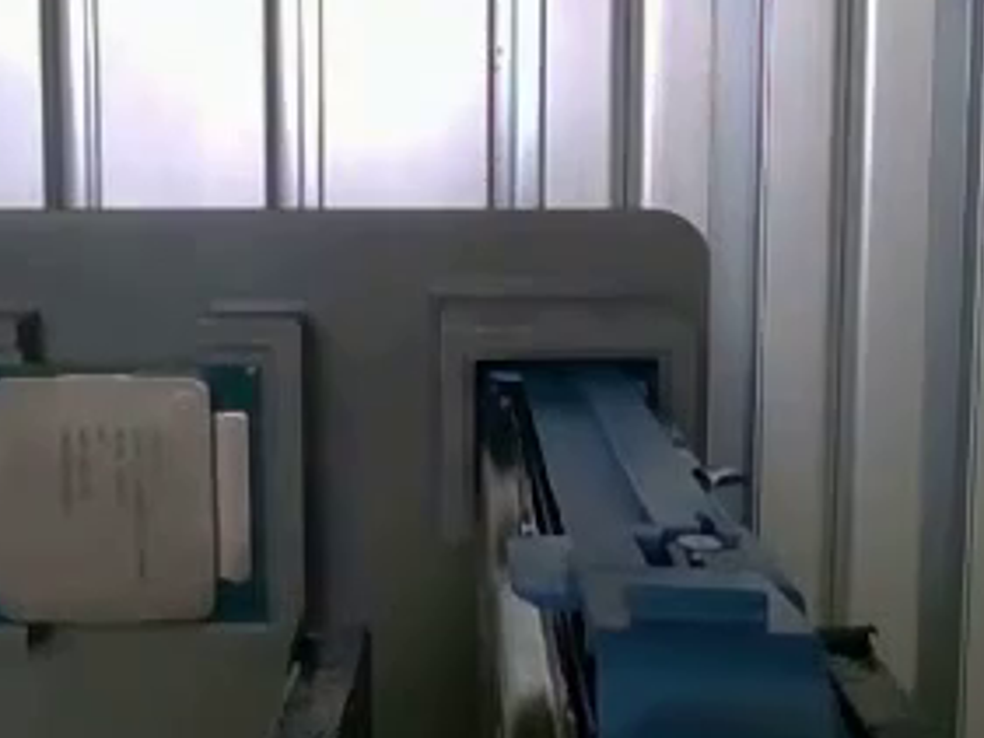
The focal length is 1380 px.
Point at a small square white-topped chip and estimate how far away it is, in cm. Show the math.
Location: (99, 459)
Opposite edges: (101, 375), (101, 624)
Size in pixels = 624 - 375 = 249 px
Real size ≈ 4.2 cm
Distance from the camera = focal length * real size / size in pixels = 1380 * 4.2 / 249 = 23.3 cm
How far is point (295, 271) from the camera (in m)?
0.237
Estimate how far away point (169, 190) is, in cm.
24.2
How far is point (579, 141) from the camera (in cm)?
24.5
